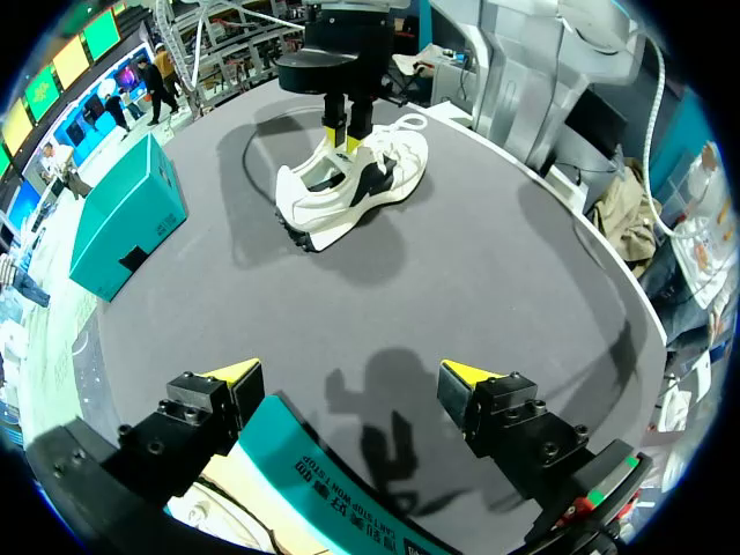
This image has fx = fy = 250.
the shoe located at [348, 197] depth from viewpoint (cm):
31
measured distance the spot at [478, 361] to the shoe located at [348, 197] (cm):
27
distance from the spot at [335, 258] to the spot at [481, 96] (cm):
82
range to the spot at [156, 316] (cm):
32
